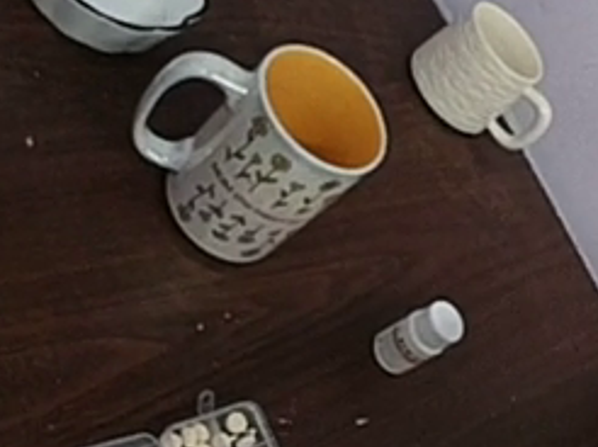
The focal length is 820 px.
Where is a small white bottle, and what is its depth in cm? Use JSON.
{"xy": [431, 329], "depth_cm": 51.8}
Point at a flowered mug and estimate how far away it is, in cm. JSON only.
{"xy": [268, 183], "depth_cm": 44.8}
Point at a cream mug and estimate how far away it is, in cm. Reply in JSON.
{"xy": [480, 66], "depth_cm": 70.2}
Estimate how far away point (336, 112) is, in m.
0.50
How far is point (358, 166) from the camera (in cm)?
47.1
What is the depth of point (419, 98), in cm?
74.5
